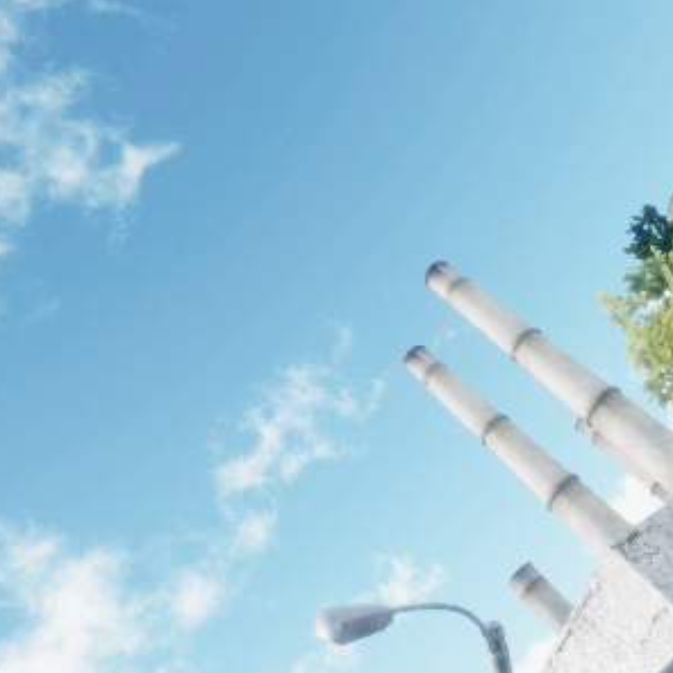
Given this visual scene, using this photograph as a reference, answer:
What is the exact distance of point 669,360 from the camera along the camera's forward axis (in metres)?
10.9

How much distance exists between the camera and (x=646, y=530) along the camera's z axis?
15172 millimetres

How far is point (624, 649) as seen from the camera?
49.3 ft

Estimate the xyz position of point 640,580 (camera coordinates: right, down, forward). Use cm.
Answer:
(637, 507, 1422)

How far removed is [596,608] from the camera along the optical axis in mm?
15423

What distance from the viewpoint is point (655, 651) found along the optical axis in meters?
14.3

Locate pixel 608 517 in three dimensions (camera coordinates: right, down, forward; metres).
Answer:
(15.92, 10.44, 39.88)

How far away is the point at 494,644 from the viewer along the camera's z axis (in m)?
9.63

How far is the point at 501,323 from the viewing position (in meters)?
42.9

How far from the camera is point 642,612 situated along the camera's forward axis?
1436 centimetres

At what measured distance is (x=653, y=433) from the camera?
35.6 meters
